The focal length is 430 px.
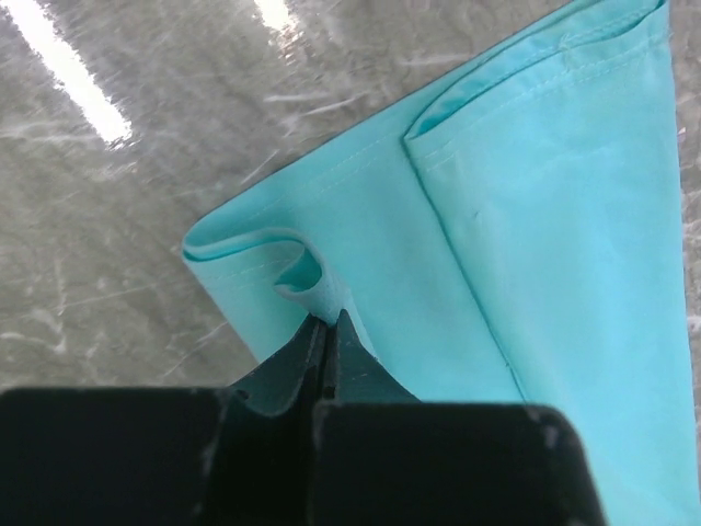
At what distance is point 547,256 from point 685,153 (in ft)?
0.298

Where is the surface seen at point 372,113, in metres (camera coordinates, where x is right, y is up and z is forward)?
(0.010, 0.062, 0.176)

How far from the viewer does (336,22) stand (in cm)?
15.8

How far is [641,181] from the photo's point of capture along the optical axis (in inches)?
8.68

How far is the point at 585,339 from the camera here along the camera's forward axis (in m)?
0.263

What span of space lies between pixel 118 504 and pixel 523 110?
0.202m

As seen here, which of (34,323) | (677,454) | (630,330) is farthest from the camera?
(677,454)

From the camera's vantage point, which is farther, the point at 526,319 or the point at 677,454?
the point at 677,454

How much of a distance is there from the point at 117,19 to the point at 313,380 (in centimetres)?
13.8

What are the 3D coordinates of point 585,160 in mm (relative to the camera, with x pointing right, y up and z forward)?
(116, 51, 208)

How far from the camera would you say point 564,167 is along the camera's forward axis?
0.677 ft

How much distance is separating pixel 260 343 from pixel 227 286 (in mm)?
35

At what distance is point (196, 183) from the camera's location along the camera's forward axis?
17.1 centimetres

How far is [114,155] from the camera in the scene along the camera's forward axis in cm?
15.9

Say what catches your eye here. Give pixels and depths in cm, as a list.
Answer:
- teal t-shirt (526, 219): 21.3 cm

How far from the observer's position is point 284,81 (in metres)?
0.162

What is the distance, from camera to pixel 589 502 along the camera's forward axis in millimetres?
29

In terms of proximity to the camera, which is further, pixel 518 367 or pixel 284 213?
pixel 518 367
